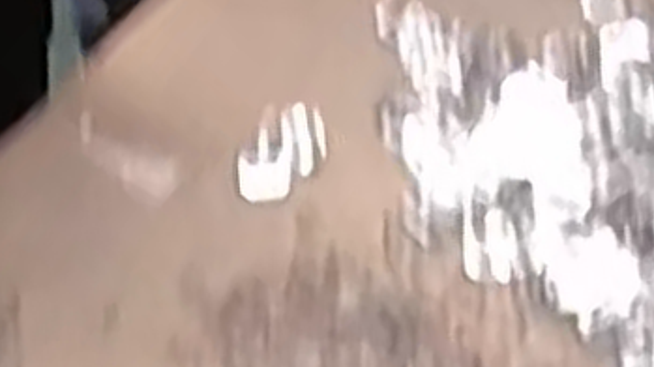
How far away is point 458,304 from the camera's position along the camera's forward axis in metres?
0.649

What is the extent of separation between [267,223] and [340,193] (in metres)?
0.042

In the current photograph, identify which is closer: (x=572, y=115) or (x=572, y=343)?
(x=572, y=343)

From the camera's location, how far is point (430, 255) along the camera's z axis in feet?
2.195

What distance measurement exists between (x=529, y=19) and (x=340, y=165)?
171 mm

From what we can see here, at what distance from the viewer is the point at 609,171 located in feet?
2.309

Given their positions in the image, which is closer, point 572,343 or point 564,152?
point 572,343

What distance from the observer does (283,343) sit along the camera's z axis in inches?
24.47

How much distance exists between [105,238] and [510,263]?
0.190 metres

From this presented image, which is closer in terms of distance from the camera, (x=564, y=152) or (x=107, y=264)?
(x=107, y=264)

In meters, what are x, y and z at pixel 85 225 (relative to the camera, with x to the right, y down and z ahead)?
(-0.113, 0.020, 0.653)

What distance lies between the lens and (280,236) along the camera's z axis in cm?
67.0

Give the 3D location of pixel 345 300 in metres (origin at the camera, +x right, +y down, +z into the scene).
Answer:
(0.008, 0.053, 0.643)

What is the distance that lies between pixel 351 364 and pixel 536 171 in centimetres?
15.8

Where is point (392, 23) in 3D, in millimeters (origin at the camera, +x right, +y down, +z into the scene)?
(37, -91, 796)

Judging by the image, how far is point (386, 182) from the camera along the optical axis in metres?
0.700

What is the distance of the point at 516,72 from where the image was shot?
2.501ft

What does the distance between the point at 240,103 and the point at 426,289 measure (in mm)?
146

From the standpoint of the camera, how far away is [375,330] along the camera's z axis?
63.2cm

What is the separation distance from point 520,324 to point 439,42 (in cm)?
20.0

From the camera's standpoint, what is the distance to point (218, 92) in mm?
732
